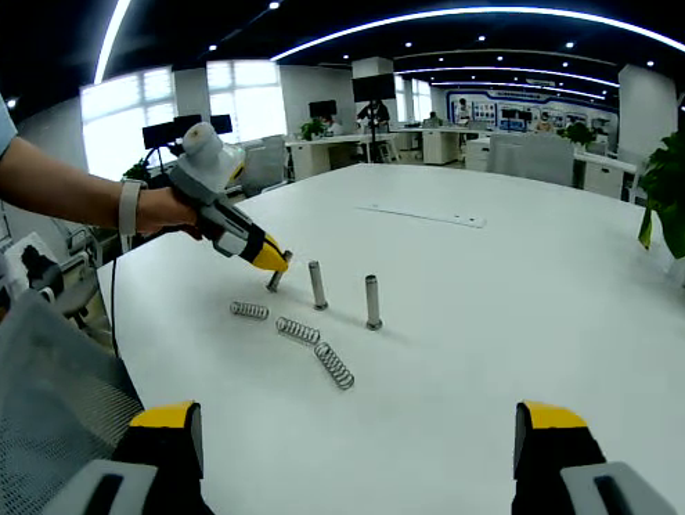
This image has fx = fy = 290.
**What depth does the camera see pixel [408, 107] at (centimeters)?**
~623.4 centimeters

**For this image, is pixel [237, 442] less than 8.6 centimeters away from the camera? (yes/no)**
No

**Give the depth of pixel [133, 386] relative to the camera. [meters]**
~0.242 meters

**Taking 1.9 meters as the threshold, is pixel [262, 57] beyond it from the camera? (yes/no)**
Yes

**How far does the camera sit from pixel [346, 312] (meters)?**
~0.332 meters

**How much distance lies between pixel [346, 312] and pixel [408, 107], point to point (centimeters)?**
~714.7 centimeters

